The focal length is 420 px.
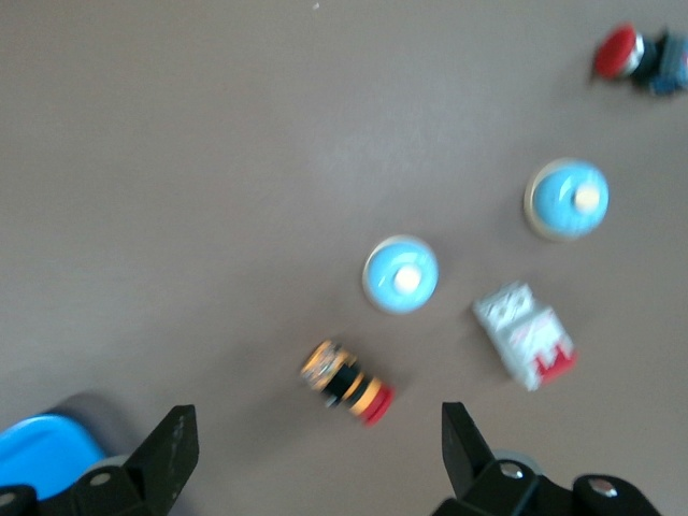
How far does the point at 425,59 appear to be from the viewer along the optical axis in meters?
0.355

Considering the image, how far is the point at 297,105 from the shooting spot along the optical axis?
0.356 m

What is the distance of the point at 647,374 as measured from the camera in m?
0.386

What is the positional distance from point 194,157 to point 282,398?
22.8 cm

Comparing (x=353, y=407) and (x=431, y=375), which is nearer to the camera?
(x=353, y=407)

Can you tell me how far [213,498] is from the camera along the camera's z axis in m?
0.386

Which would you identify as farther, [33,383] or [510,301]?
[33,383]

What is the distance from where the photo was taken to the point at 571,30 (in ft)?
1.163

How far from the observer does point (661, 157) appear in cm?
36.7

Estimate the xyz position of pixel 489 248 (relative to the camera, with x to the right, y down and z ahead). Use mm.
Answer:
(128, -10, 373)

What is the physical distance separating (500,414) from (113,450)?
36.0 cm

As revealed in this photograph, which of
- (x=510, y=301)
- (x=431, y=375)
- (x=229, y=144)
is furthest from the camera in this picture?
(x=431, y=375)

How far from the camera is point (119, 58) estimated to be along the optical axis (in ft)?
1.143

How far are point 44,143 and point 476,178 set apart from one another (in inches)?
14.77

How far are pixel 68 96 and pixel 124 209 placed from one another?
4.12 inches

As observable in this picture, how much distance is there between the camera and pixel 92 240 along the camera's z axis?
1.187ft

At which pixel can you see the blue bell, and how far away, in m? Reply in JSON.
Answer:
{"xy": [401, 275], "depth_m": 0.331}

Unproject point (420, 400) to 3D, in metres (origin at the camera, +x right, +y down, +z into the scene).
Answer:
(0.069, 0.130, 0.383)
